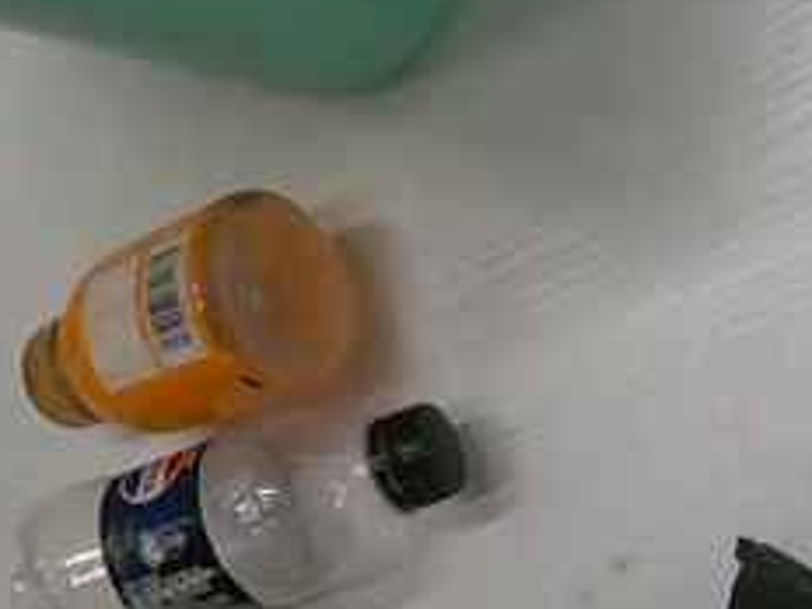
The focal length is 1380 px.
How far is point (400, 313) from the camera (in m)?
0.442
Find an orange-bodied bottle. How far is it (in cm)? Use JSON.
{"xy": [222, 309], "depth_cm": 39.5}
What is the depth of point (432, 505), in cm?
40.9
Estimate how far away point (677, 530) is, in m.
0.401
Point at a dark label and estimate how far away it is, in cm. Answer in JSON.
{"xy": [159, 554], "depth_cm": 42.4}
